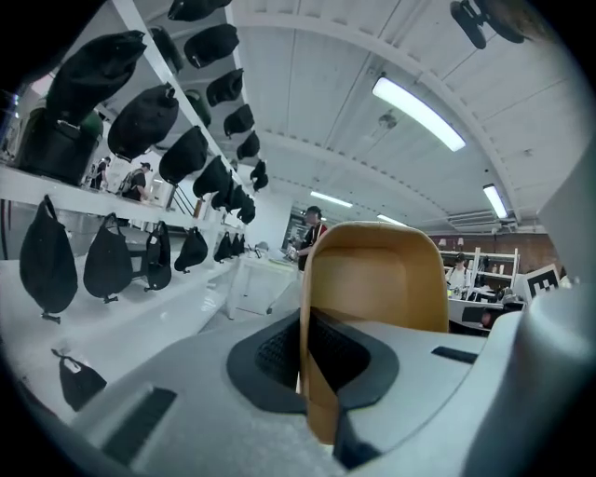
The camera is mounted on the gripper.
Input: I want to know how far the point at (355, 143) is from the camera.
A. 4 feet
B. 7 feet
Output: B
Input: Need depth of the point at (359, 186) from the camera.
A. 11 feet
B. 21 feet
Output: A
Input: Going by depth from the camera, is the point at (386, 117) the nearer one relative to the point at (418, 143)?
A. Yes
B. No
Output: A
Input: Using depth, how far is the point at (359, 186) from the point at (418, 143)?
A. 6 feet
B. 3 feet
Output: A
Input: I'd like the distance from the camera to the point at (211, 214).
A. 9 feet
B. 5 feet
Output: B
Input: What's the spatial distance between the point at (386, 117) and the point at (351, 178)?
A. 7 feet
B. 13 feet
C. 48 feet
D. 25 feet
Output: A
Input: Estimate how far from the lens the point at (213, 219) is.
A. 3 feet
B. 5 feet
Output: B
